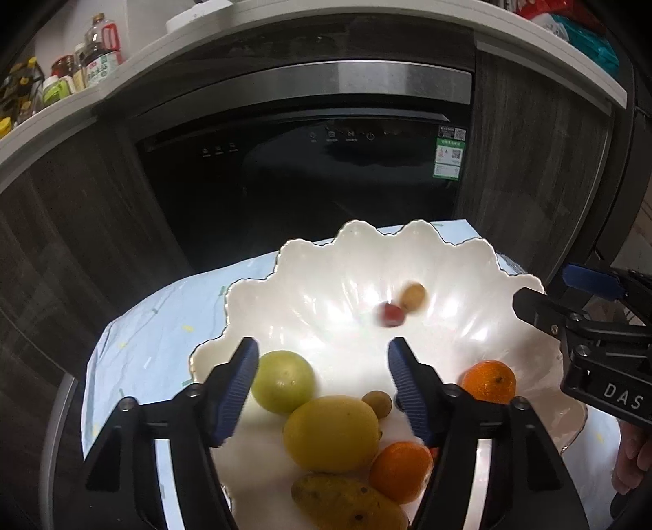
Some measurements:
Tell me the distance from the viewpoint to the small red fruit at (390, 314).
9 inches
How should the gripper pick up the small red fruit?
Gently, with a light squeeze.
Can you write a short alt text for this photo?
A black gripper reaches over a scalloped white bowl of assorted fruit in front of a dark built-in kitchen appliance.
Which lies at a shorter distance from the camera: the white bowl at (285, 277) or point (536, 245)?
The white bowl at (285, 277)
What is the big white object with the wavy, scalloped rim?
It is a large bowl with fruit in it.
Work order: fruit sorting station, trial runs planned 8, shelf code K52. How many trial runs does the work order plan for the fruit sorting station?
The work order plans 8 trial runs.
